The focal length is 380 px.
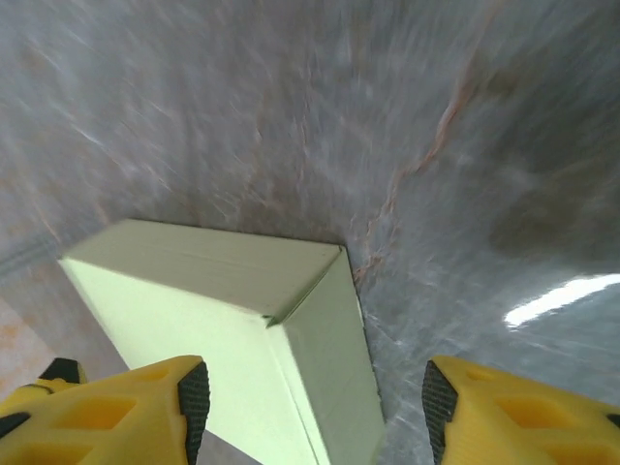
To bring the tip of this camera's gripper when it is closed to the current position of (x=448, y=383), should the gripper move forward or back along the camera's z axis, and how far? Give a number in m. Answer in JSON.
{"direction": "back", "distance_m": 0.017}

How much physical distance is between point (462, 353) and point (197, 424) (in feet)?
0.29

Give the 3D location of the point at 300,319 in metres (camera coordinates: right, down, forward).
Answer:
(-0.004, 0.027, 0.114)

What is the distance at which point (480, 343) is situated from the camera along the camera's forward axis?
0.12 m

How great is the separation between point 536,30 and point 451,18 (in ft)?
0.06

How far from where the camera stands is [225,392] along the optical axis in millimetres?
158

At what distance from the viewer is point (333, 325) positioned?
5.15 inches

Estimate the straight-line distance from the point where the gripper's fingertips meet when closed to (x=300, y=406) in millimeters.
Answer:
41

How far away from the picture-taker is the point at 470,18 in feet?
0.26

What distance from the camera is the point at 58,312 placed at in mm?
465

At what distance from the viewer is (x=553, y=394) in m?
0.07

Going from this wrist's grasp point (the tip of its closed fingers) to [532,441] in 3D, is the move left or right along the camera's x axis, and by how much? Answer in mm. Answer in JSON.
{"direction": "right", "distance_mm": 32}

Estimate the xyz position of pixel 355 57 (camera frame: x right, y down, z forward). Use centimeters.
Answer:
(1.1, -4.5, 9.9)

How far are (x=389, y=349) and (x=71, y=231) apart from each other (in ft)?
0.86

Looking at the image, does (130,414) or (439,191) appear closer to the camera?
(130,414)

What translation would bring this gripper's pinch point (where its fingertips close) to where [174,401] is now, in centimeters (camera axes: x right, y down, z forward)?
(-2.7, -0.2, -2.0)

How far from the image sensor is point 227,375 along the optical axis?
0.482 feet

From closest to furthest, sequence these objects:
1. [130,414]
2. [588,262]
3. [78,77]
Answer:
[130,414], [588,262], [78,77]

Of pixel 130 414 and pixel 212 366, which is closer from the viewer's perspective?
pixel 130 414

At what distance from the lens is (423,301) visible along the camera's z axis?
127 millimetres

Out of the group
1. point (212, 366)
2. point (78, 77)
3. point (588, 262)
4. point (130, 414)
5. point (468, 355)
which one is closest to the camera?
point (130, 414)

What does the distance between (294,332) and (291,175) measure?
0.05 meters

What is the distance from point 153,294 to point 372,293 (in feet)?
0.28

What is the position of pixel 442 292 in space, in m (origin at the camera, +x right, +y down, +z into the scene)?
(0.041, 0.020, 0.121)

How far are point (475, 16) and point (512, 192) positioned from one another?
0.04 m

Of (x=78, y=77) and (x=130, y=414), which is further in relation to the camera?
(x=78, y=77)

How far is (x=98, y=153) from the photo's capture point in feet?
0.67
